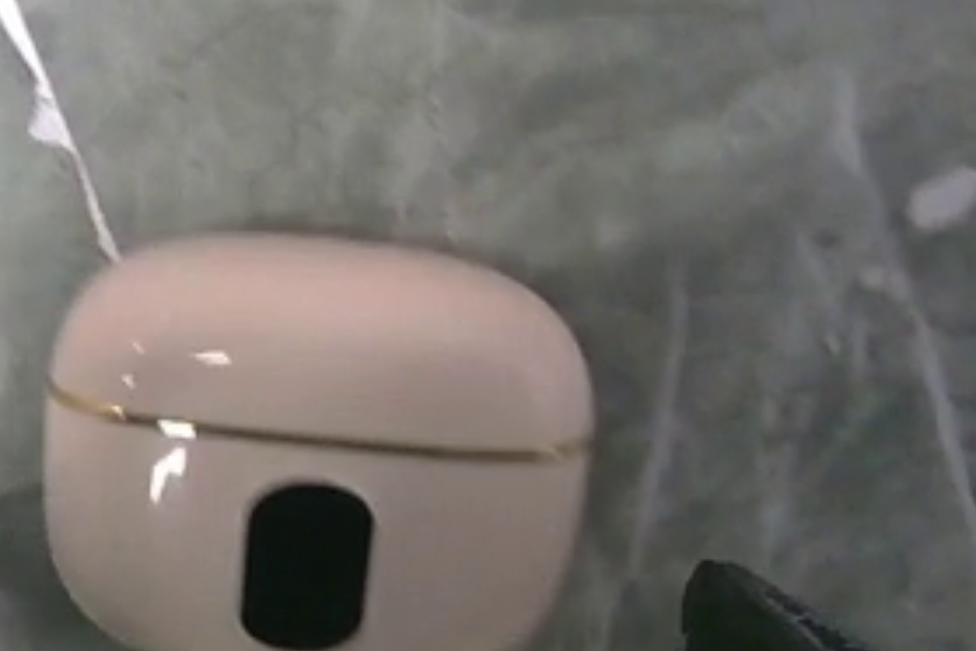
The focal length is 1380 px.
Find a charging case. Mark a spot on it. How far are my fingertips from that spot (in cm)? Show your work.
Where the fingertips would meet: at (318, 585), depth ≈ 14.9 cm
Charging case: at (313, 439), depth ≈ 12.6 cm
Forward = object depth − fingertip depth = 12.6 − 14.9 = -2.3 cm
Right of the fingertips ≈ 0.0 cm
Down from the fingertips ≈ -1.6 cm
Distance = √(forward² + right² + down²) = √((-2.3)² + 0.0² + (-1.6)²) = 2.8 cm
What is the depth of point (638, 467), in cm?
15.2
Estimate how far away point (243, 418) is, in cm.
12.6
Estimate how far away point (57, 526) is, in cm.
13.5
